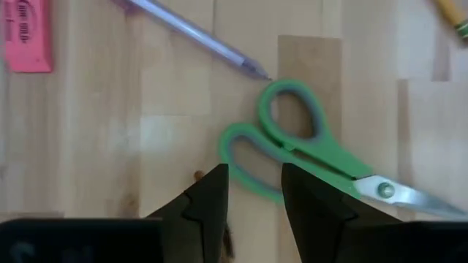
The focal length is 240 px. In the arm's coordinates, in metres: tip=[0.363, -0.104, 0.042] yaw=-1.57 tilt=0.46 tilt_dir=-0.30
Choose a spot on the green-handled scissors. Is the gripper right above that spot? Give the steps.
Green-handled scissors: at (355, 181)
Where the gripper would land: (241, 169)
Gap right in the picture: about 0.079 m
Gap up in the picture: about -0.010 m
Picture right, in the arm's axes = (cos(yaw), sin(yaw)) = (cos(-1.57), sin(-1.57)) = (0.001, -1.000)
Picture up, in the arm's axes = (-sin(yaw), cos(yaw)) = (1.000, 0.001)
Move = gap right * picture right + gap up * picture up = 0.079 * (0.001, -1.000) + (-0.010) * (1.000, 0.001) = (-0.010, -0.079) m
Goal = tip + move = (0.363, -0.104) + (-0.010, -0.079) = (0.353, -0.183) m
Distance to move = sqrt((-0.010)^2 + (-0.079)^2) = 0.080 m
Lined up (within 0.02 m)? 0.080 >= 0.02, so no
